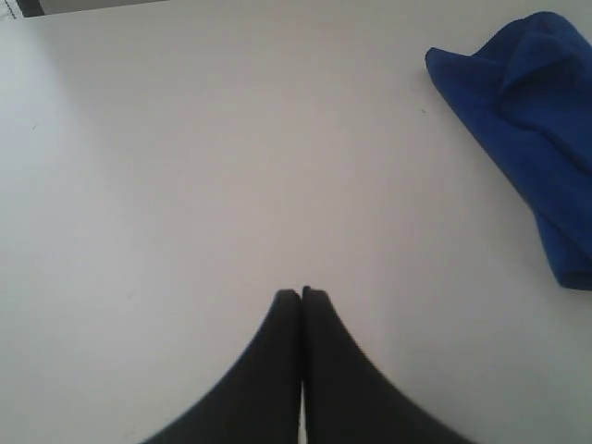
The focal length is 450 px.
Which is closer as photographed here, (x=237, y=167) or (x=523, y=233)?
(x=523, y=233)

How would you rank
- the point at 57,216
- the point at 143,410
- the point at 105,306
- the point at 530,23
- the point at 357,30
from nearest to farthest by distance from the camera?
the point at 143,410 → the point at 105,306 → the point at 57,216 → the point at 530,23 → the point at 357,30

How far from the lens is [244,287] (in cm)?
27.6

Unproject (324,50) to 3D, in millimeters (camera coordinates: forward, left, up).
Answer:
(507, -33, 168)

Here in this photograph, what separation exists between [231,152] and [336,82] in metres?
0.14

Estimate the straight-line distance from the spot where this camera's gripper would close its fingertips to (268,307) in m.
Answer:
0.15

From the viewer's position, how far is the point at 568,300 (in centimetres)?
24.7

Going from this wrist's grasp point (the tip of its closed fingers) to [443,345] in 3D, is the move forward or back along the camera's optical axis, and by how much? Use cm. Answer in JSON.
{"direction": "forward", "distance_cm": 11.6}

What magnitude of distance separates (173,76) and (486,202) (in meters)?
0.35

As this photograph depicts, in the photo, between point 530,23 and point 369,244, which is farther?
point 530,23

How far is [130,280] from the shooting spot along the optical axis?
28.8 cm

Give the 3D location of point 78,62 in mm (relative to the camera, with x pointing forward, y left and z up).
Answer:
(543, 256, 164)

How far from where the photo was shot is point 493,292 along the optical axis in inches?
10.08

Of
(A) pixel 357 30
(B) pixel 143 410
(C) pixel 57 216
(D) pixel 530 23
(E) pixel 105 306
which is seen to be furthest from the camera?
(A) pixel 357 30

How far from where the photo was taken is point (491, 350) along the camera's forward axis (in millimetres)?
231

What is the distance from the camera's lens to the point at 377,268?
27.6 cm

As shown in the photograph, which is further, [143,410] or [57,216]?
[57,216]

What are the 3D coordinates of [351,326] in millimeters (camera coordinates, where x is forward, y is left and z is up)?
(249, -31, -68)

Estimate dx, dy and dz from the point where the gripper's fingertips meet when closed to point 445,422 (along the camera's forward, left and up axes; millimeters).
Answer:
(88, -67, -68)

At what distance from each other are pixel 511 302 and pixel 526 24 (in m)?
0.32

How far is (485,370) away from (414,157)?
17.5cm

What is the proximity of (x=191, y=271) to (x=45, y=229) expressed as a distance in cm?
12.5

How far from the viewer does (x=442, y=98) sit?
0.41 m

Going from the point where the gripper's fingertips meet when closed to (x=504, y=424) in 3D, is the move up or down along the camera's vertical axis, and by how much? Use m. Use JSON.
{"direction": "down", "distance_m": 0.067}

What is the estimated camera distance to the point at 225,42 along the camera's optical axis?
0.55 m

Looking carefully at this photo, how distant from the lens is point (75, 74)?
519 mm

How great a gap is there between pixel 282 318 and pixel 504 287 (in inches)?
7.96
